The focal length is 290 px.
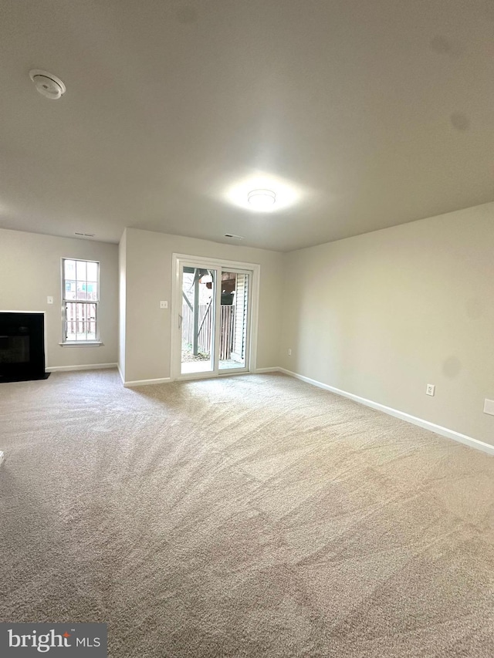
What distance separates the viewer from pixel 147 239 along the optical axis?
4.30 metres

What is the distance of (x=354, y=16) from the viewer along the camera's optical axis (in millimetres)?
1057

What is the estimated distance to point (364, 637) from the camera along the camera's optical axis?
45.7 inches

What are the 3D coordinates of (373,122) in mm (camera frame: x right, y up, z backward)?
(726, 1182, -1631)

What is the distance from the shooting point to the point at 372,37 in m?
1.13

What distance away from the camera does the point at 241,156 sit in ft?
6.70

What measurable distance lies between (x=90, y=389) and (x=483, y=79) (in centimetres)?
483

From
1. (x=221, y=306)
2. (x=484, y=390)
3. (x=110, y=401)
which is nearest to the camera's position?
(x=484, y=390)

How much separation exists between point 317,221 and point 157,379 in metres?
3.32

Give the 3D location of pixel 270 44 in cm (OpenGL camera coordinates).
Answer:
(10, 118, -118)

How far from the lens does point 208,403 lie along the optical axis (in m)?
3.78

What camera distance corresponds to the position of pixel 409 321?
344 centimetres

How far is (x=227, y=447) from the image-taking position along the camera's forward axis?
265 centimetres

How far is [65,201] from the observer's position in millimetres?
3162

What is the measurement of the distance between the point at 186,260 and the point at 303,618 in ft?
14.3

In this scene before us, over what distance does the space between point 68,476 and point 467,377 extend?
373 cm

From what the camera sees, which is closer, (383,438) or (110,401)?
(383,438)

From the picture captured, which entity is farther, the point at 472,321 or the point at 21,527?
the point at 472,321

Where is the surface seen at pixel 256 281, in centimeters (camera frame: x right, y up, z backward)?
(18, 89, -538)

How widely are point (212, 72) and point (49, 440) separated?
121 inches

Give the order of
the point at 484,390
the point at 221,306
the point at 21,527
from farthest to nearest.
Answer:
1. the point at 221,306
2. the point at 484,390
3. the point at 21,527

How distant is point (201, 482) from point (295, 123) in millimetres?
2467

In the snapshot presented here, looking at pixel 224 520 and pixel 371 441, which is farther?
pixel 371 441
